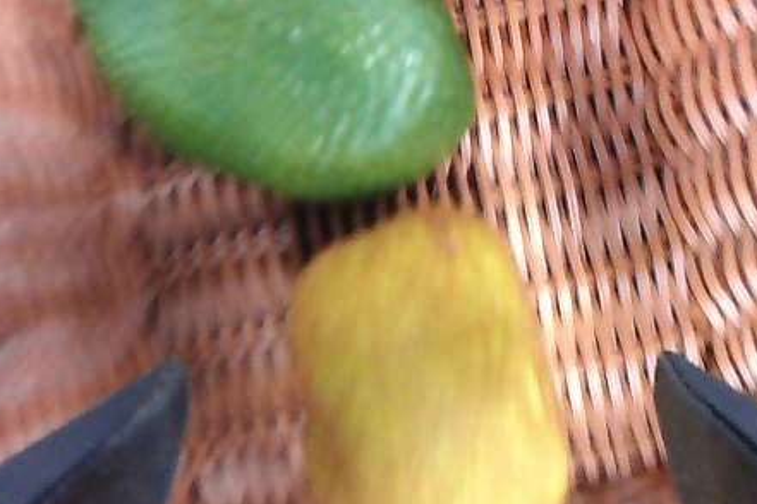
1. Determine whether the green oval fruit at (275, 47) lies to the right or left of the gripper in image coordinates.
Left.
2. What horizontal direction, left or right, takes the green oval fruit at (275, 47) to the yellow fruit at (429, 414) in this picture?
Right.
3. Compared to the yellow fruit at (429, 414), is the green oval fruit at (275, 47) down or up on screen?
Up.
4. Would the gripper fingertips undershoot the green oval fruit at (275, 47) given a forward move of 2 centimeters?
Yes.
